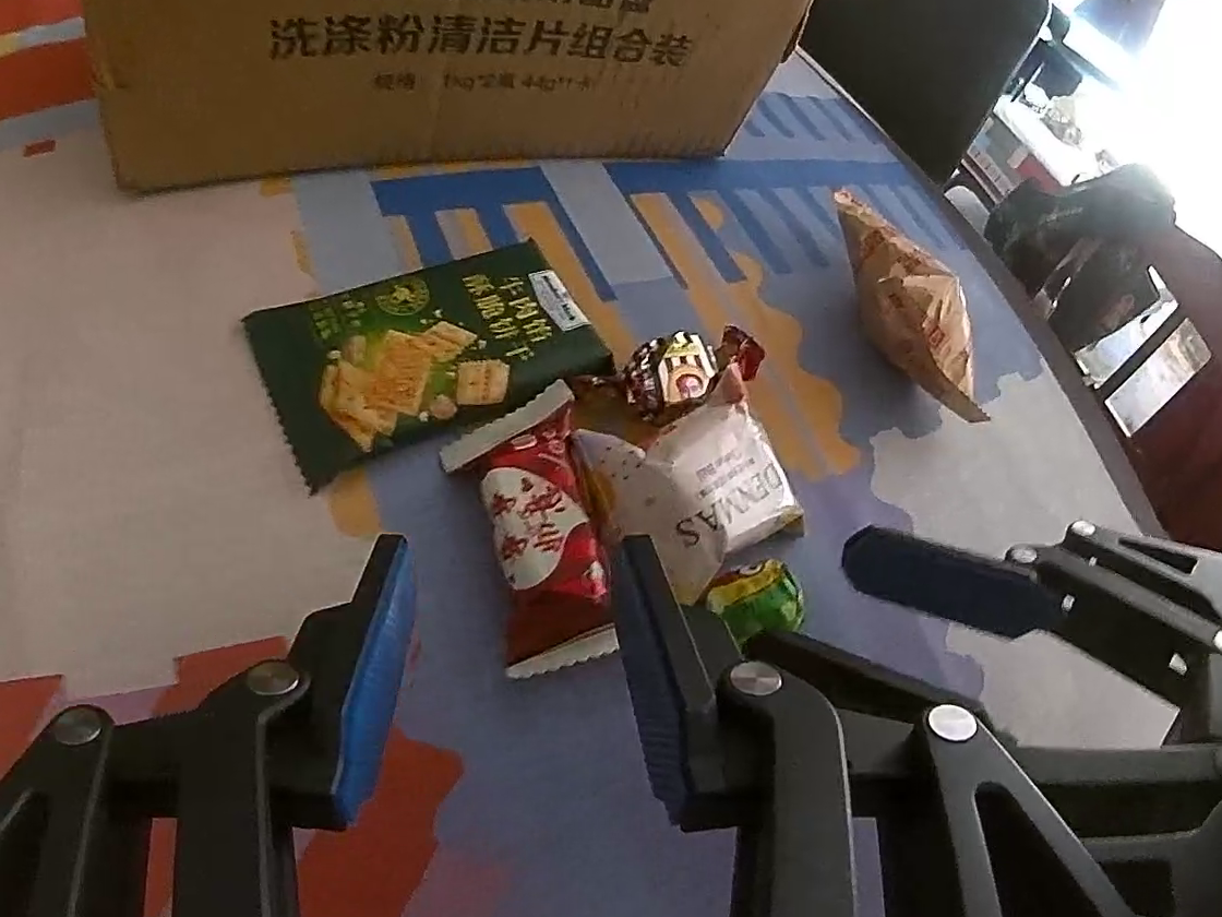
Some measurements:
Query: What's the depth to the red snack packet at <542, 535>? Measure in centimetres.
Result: Around 13.7cm.
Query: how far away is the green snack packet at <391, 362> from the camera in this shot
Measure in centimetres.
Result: 16.2cm, roughly.
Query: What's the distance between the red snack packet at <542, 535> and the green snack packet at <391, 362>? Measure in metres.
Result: Estimated: 0.057m.
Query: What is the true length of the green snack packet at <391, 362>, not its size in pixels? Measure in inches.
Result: Approximately 3.3in.
